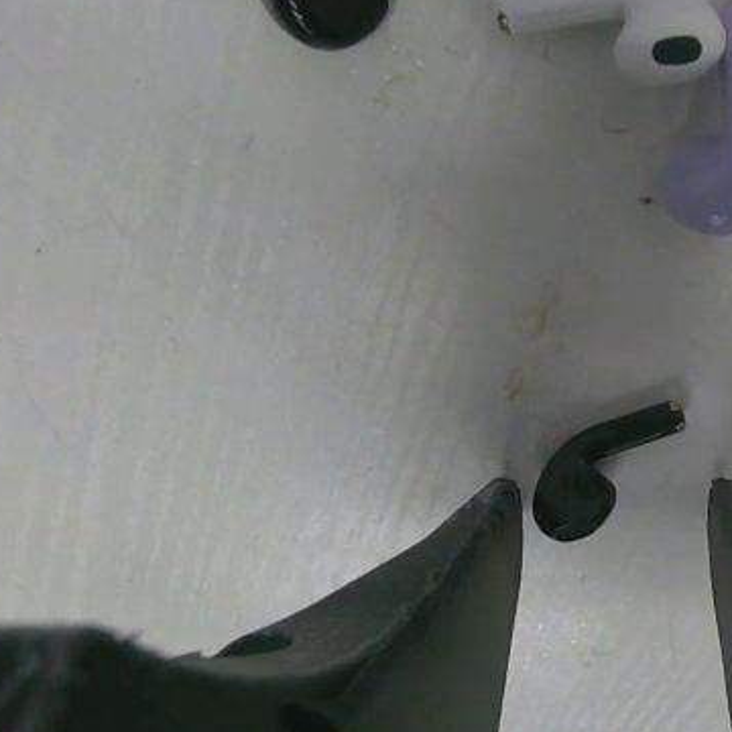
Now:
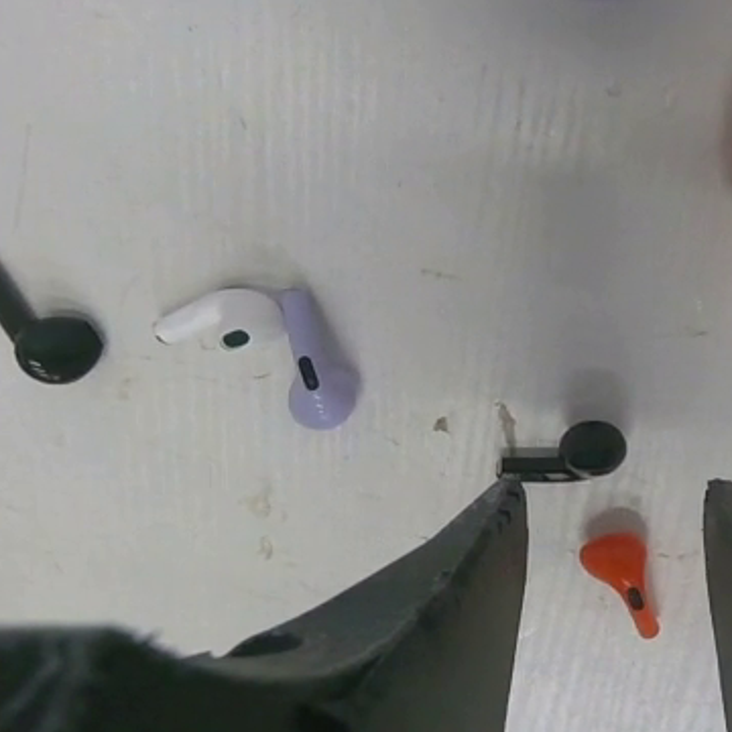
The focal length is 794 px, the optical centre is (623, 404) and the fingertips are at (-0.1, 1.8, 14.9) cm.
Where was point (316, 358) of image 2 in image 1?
out of view
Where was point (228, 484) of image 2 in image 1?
[496, 282]
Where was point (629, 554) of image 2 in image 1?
out of view
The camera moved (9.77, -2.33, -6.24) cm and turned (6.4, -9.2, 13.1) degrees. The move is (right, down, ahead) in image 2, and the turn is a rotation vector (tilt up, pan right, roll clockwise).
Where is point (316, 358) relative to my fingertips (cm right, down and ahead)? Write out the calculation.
Same point in image 1: out of view, so can't triangulate
Depth by eye: about 17.6 cm
Right of the camera = (x - centre x) * depth / focal length = (316 - 623) * 17.6 / 794 = -6.8 cm
Down from the camera = (y - centre y) * depth / focal length = (358 - 404) * 17.6 / 794 = -1.0 cm
From the fingertips = (right, down, depth) - fingertips = (-6.8, -1.0, 17.6) - (-0.1, 1.8, 14.9) = (-6.7, -2.8, 2.7) cm
Is that point where the fingertips would close? no
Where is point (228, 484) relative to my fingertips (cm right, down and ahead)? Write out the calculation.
Same point in image 1: (496, 282)
Lens distortion: small
Corrected for the turn = (496, 282) rotated by (-6.4, 9.2, -13.1) degrees = (610, 389)
Shift in x = 610 - 228 = 382 px
Pixels from centre = 610 - 623 = -13 px
Depth = (focal length * move right - pixels from centre * move ahead) / shift = (794 * 9.77 - (-13) * (-6.24)) / 382 = (7757.38 - 81.12) / 382 = 7676.26 / 382 = 20.1 cm
Right of the camera = (x - centre x) * depth / focal length = (228 - 623) * 20.1 / 794 = -10.0 cm
Down from the camera = (y - centre y) * depth / focal length = (484 - 404) * 20.1 / 794 = 2.0 cm
From the fingertips = (right, down, depth) - fingertips = (-10.0, 2.0, 20.1) - (-0.1, 1.8, 14.9) = (-9.9, 0.2, 5.2) cm
Is that point where the fingertips would close? no
